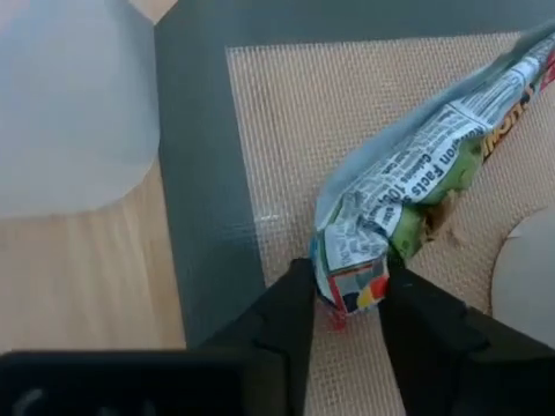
Is the spot at pixel <221, 338> nearer to the point the photo was taken from than the spot at pixel <553, 286>?
a: Yes
b: No
a
Is the spot at pixel <393, 284> nearer to the point the photo was taken from than the spot at pixel <61, 153>?
a: No
b: Yes
b
Is the spot at pixel <160, 321> at less than 200 mm from the camera?
a: No
b: Yes
b
the depth at the spot at pixel <253, 283>?
a: 116 mm
b: 75 mm
c: 181 mm
d: 281 mm
a
need distance the spot at pixel <393, 284> to the spot at pixel <253, 283>
a: 26 mm
b: 46 mm
b
